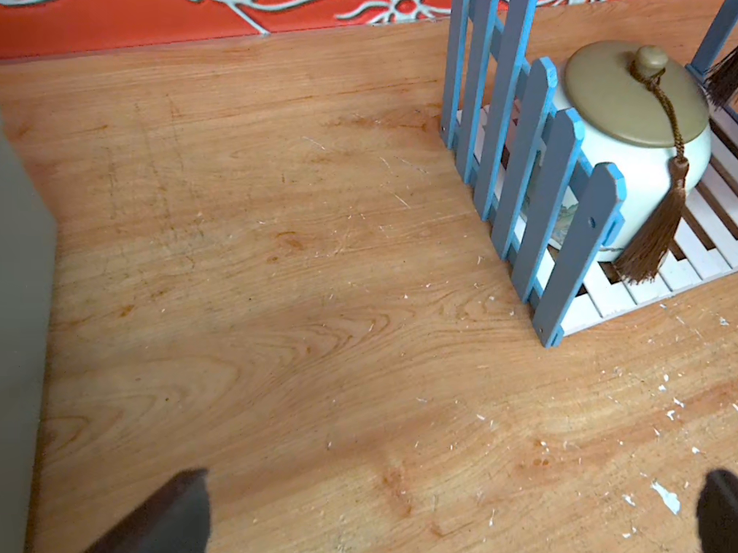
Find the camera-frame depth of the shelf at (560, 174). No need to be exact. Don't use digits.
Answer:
twenty-four centimetres
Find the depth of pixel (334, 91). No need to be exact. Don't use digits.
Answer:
forty-six centimetres
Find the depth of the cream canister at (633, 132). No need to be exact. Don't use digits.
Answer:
twenty-six centimetres
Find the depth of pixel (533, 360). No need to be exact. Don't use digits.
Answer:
thirty-three centimetres
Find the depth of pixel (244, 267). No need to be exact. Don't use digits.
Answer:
thirty-eight centimetres
